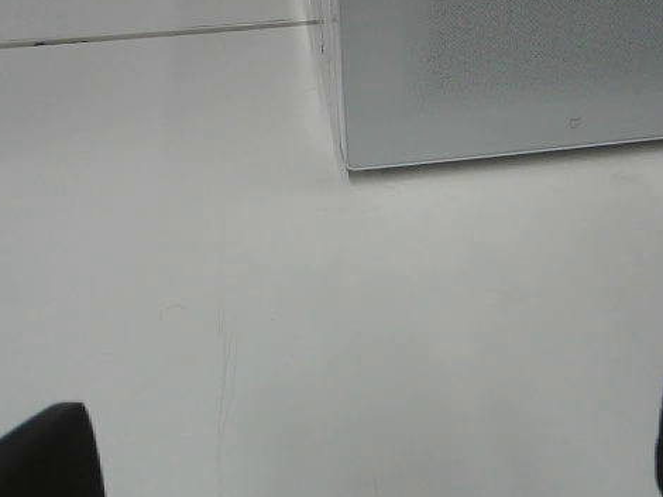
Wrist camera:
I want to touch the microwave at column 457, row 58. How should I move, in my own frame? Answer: Right 56 mm, up 38 mm, forward 376 mm
